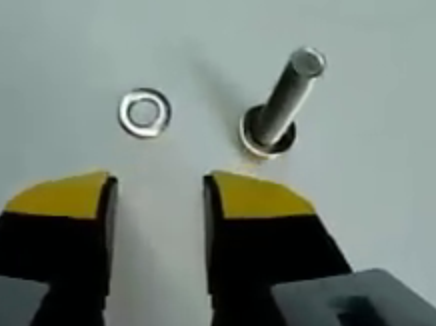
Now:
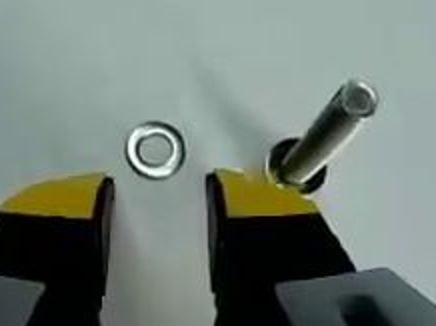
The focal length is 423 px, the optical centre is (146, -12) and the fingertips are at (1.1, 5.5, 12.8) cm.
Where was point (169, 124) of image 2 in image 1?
[158, 91]
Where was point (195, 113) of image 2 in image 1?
[183, 85]
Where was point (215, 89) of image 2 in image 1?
[205, 67]
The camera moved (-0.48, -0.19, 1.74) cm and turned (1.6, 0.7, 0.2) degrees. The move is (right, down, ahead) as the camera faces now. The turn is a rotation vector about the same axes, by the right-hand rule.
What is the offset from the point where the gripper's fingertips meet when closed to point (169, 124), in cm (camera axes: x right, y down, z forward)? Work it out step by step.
In image 1: (158, 91)
Lens distortion: too large to triangulate
Estimated depth ≈ 13.4 cm
Right of the camera ≈ 0.7 cm
Down from the camera ≈ 4.5 cm
Offset = (right, down, depth) − fingertips = (0.7, 4.5, 13.4) − (1.1, 5.5, 12.8) = (-0.4, -1.0, 0.6) cm
Is that point where the fingertips would close? maybe
